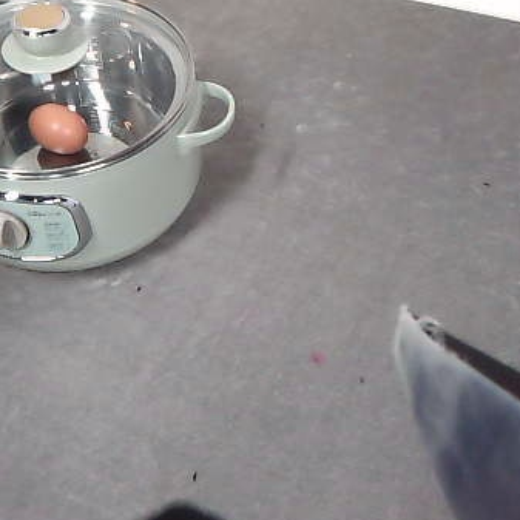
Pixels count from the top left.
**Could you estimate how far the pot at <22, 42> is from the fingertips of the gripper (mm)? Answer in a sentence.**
The distance separating the pot at <22, 42> from the fingertips is 446 mm.

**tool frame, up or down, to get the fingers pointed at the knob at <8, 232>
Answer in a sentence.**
In the gripper frame, the vertical direction toward the knob at <8, 232> is down.

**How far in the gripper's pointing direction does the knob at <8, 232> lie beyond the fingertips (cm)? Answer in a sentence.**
The fingertips would draw even with the knob at <8, 232> after a forward move of 36.8 cm.

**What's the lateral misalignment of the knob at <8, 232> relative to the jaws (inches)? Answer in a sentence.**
The TCP must translate sideways to align with the knob at <8, 232>, by 4.9 in to the left.

